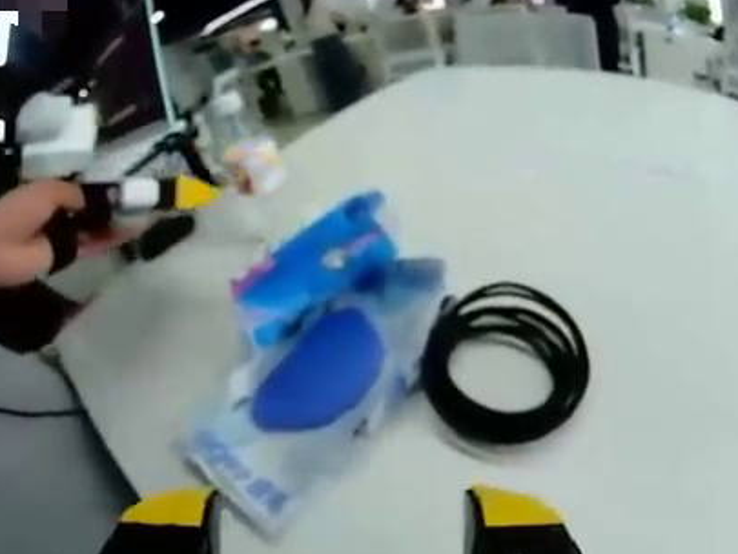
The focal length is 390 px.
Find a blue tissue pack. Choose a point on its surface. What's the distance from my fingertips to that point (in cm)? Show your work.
Where the fingertips would meet: pixel (361, 478), depth ≈ 12.8 cm
Blue tissue pack: pixel (338, 312), depth ≈ 29.5 cm
Ahead = object depth - fingertip depth = 29.5 - 12.8 = 16.7 cm
Right of the fingertips ≈ -0.5 cm
Down from the fingertips ≈ -6.1 cm
Total distance = √(ahead² + right² + down²) = √(16.7² + (-0.5)² + (-6.1)²) = 17.8 cm
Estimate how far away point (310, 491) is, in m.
0.198
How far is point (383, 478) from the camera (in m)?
0.202
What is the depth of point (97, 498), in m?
0.252
